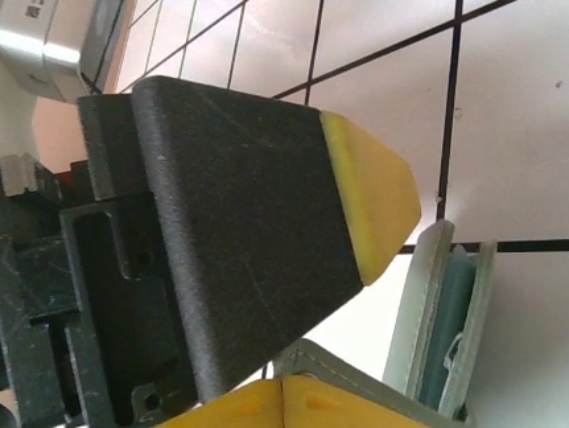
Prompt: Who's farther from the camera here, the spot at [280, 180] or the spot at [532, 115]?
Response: The spot at [532, 115]

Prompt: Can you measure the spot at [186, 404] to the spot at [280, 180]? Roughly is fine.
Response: 0.04 metres

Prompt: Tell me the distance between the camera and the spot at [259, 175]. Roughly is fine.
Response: 0.10 metres

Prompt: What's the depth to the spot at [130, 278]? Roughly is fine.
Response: 0.09 metres

